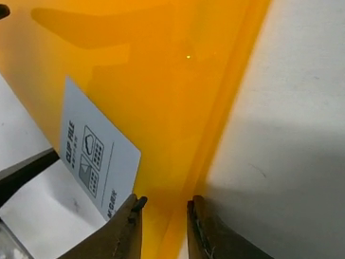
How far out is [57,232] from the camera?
0.317 metres

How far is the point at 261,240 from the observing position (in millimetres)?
123

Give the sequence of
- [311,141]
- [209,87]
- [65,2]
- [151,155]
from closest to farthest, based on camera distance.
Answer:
[311,141] < [209,87] < [151,155] < [65,2]

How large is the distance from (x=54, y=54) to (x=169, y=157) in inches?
4.32

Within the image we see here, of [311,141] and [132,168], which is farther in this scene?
[132,168]

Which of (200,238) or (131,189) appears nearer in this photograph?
(200,238)

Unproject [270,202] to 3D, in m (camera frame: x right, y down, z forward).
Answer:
(0.031, 0.023, 0.118)

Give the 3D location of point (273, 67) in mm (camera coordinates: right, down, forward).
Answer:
(29, -17, 108)

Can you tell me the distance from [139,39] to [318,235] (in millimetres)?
95

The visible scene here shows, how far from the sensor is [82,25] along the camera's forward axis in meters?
0.184

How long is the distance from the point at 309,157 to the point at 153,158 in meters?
0.070

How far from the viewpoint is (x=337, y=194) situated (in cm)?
10.0

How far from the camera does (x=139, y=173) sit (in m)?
0.167

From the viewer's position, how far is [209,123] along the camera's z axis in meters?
0.132

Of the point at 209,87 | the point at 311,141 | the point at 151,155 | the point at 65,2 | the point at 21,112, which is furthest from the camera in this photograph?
the point at 21,112

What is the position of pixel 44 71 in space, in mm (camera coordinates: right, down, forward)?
(-81, -36, 234)

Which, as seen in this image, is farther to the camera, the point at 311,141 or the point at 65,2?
the point at 65,2

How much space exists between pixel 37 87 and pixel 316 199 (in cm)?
20.1

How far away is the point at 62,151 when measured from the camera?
23.7cm

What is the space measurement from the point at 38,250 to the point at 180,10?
1.121ft

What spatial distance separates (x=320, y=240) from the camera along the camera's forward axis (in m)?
0.106

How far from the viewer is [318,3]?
94 millimetres
